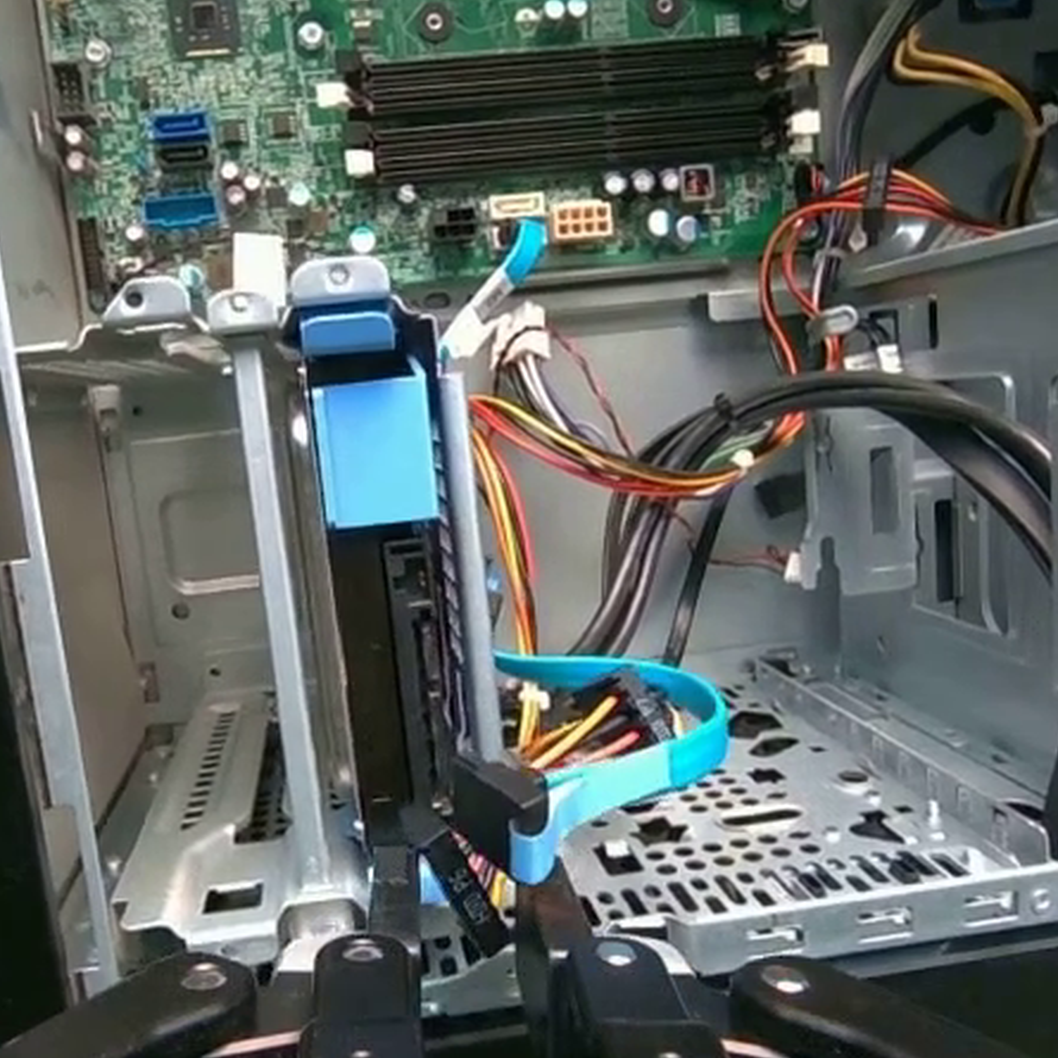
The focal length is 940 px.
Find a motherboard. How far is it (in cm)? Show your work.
Pixel: (388, 103)
Endpoints: (58, 128), (797, 128)
Apparent size = 797 − 58 = 739 px
Physical size ≈ 23.2 cm
Distance from the camera = focal length × physical size ÷ apparent size = 940 × 23.2 ÷ 739 = 29.5 cm
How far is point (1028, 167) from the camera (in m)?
0.283
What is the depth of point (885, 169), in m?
0.281
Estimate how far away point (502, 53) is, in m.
0.298
